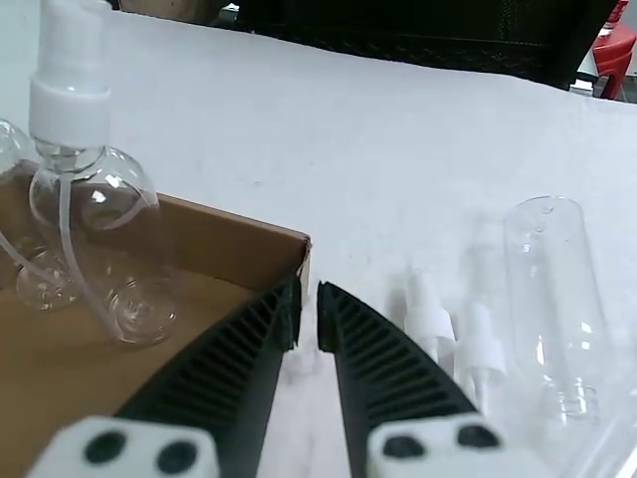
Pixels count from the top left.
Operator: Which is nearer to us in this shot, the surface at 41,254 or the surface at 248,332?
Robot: The surface at 248,332
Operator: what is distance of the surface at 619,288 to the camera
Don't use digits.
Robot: Twenty-five centimetres
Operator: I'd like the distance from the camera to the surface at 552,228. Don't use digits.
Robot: Twenty-eight centimetres
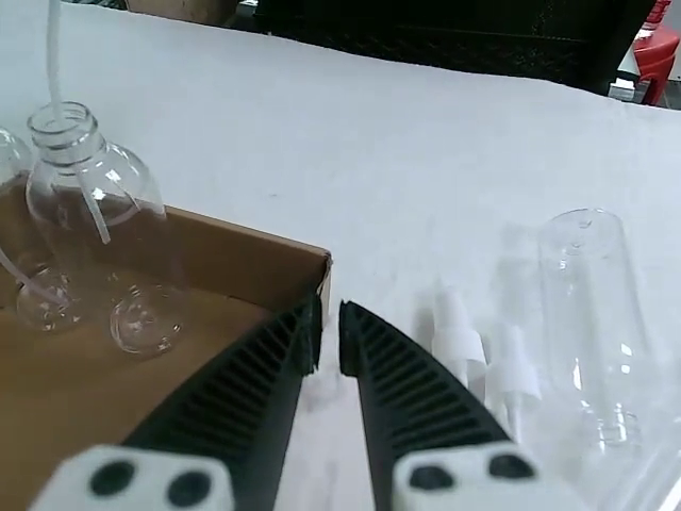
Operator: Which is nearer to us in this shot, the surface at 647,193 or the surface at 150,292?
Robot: The surface at 150,292
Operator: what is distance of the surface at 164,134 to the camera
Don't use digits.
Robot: Thirty-three centimetres
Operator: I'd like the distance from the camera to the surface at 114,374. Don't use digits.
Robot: Twenty-two centimetres
